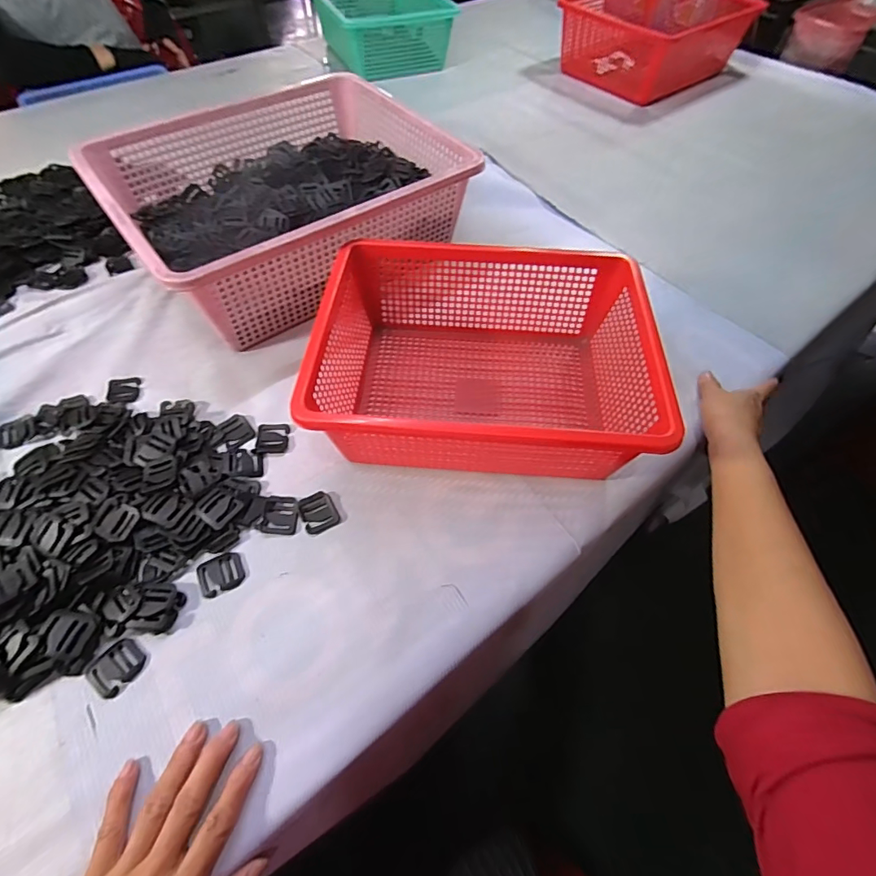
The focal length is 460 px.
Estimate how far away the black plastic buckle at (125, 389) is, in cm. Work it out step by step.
Edge pixels: (107, 391), (140, 391)
Physical size: about 3.6 cm
Apparent size = 140 - 107 = 33 px
Depth = focal length * physical size / apparent size = 460 * 3.6 / 33 = 50.2 cm
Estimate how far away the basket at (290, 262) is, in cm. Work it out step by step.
Edge pixels: (149, 273), (424, 118)
Physical size: about 39.9 cm
Apparent size = sqrt((424 - 149)^2 + (273 - 118)^2) = 316 px
Depth = focal length * physical size / apparent size = 460 * 39.9 / 316 = 58.1 cm
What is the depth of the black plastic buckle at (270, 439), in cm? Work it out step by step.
Edge pixels: (256, 439), (289, 439)
Physical size: about 3.3 cm
Apparent size = 289 - 256 = 33 px
Depth = focal length * physical size / apparent size = 460 * 3.3 / 33 = 46.0 cm
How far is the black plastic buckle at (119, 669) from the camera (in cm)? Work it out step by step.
Edge pixels: (94, 689), (140, 646)
Physical size: about 4.7 cm
Apparent size = sqrt((140 - 94)^2 + (689 - 646)^2) = 63 px
Depth = focal length * physical size / apparent size = 460 * 4.7 / 63 = 34.3 cm
